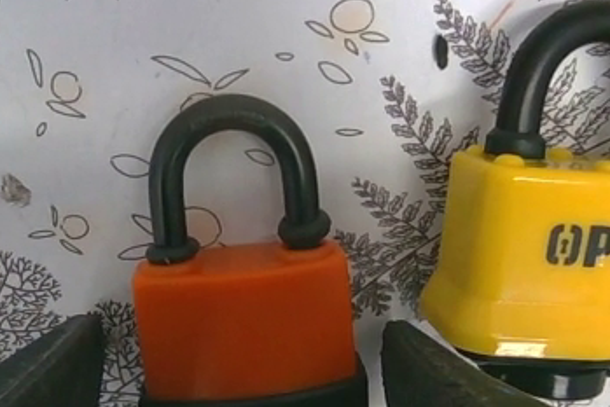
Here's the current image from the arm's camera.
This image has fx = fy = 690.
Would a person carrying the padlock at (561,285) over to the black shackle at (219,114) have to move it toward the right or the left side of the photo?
Left.
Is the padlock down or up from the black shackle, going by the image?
Down.
